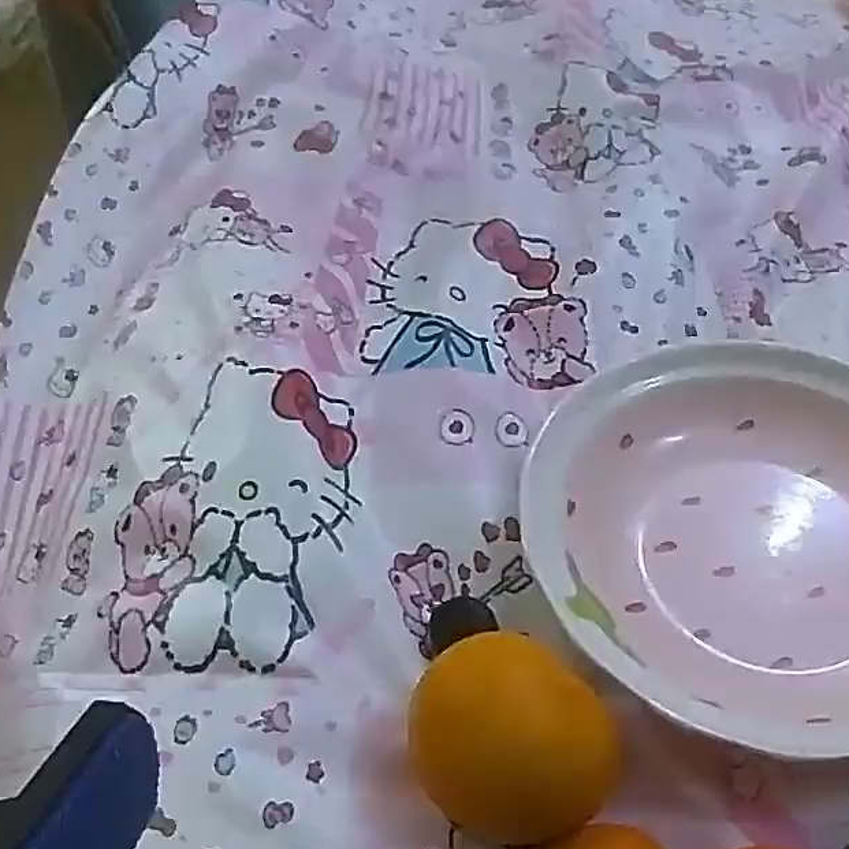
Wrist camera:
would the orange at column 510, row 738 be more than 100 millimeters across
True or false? false
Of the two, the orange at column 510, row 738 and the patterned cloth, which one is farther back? patterned cloth
